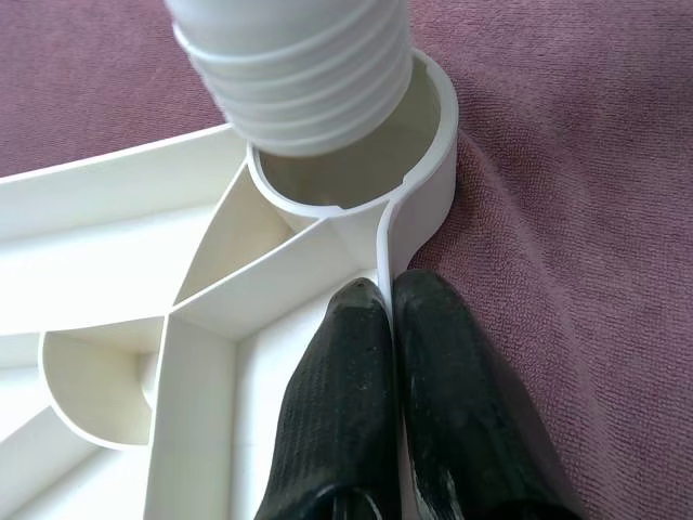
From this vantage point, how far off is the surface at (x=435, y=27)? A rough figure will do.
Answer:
0.17 m
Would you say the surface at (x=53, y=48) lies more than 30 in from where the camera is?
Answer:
nope
